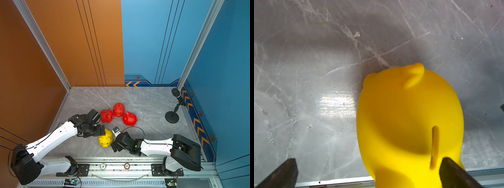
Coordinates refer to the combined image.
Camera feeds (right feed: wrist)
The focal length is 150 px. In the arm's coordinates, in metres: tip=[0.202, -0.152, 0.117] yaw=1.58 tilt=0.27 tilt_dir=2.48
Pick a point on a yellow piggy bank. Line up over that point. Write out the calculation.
Yellow piggy bank: pixel (407, 131)
Where the gripper would land: (364, 140)
Error right in the image ≈ 0.028 m
Error up in the image ≈ 0.015 m
Image right, in the arm's axes = (cos(yaw), sin(yaw)) = (cos(1.58), sin(1.58)) = (-0.009, 1.000)
Image up, in the arm's axes = (-sin(yaw), cos(yaw)) = (-1.000, -0.009)
Move = error right · image right + error up · image up = 0.028 · (-0.009, 1.000) + 0.015 · (-1.000, -0.009) = (-0.015, 0.028) m
Goal = tip + move = (0.202, -0.152) + (-0.015, 0.028) = (0.187, -0.124) m
Distance to move = √((-0.015)² + 0.028²) = 0.032 m
Lined up before the move (within 0.02 m)? 0.032 ≥ 0.02, so no
